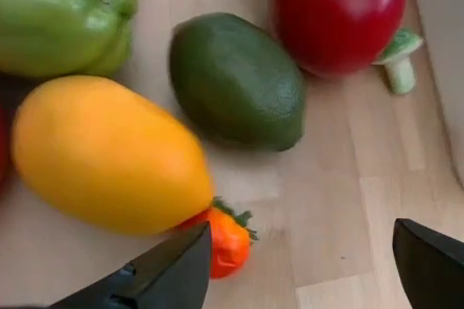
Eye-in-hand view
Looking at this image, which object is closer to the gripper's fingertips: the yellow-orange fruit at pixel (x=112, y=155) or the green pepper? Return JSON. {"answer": "yellow-orange fruit"}
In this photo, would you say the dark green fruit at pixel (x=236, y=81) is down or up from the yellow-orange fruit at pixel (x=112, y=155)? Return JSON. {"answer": "up"}
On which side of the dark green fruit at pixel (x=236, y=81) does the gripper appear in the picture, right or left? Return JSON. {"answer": "right"}
